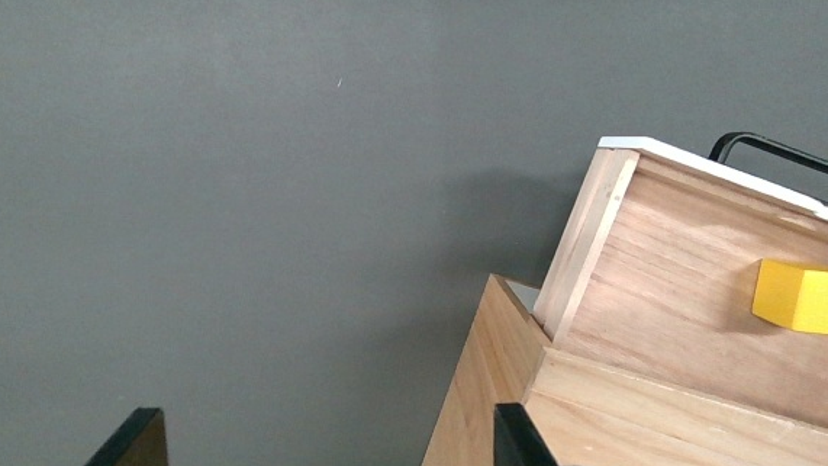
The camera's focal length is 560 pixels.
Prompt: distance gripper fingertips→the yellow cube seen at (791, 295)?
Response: Distance is 0.444 meters.

